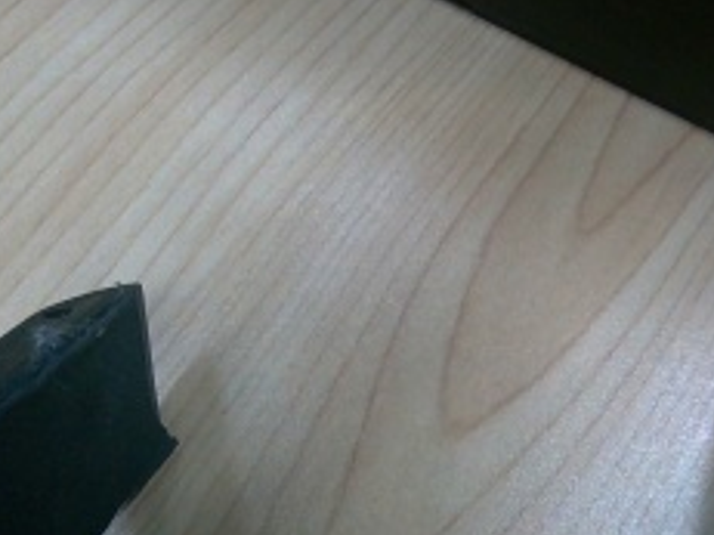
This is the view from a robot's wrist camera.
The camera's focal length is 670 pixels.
Prompt: i need the depth for the spot at (372, 301)
Reply in plain English.
Response: About 10.4 cm.

Prompt: If you stretched a string from the spot at (591, 177) straight to the spot at (462, 214), how long would it be? Reply in plain English.
Response: Estimated: 2.3 cm.

Prompt: Is the spot at (193, 211) nearer than 5.6 cm to the camera or not?
Response: No

